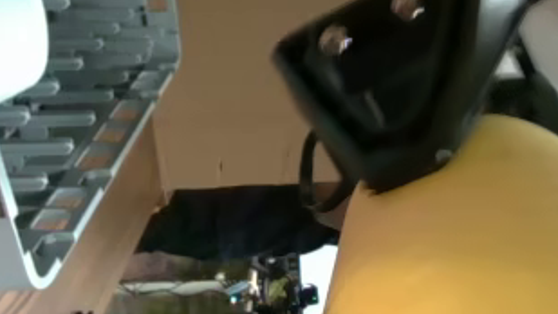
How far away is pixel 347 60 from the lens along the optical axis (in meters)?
0.142

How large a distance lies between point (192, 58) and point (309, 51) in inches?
33.95

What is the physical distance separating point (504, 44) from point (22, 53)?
11.39 inches

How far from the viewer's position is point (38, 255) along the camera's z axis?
0.433 metres

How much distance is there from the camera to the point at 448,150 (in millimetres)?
106

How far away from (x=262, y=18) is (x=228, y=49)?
0.078 metres

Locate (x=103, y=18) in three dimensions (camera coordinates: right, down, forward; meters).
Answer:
(-0.205, -0.163, 0.697)

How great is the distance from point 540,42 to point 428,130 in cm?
7.7

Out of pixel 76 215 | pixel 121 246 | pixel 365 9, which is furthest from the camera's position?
pixel 121 246

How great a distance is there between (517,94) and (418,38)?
47mm

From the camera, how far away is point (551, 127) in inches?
6.33

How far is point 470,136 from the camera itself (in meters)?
0.113

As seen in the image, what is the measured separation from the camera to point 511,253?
7.3 centimetres

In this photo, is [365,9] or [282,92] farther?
[282,92]

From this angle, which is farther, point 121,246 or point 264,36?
point 264,36

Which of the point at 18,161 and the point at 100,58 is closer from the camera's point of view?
the point at 18,161

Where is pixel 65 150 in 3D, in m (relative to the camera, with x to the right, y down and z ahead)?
(-0.164, -0.005, 0.464)

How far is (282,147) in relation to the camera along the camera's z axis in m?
1.049

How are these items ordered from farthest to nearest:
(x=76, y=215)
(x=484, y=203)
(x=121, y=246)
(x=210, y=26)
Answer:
(x=210, y=26), (x=121, y=246), (x=76, y=215), (x=484, y=203)

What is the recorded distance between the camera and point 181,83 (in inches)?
39.70

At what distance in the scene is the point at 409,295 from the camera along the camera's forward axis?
0.074m

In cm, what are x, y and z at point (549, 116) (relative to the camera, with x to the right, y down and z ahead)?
(7.7, -1.2, 16.1)
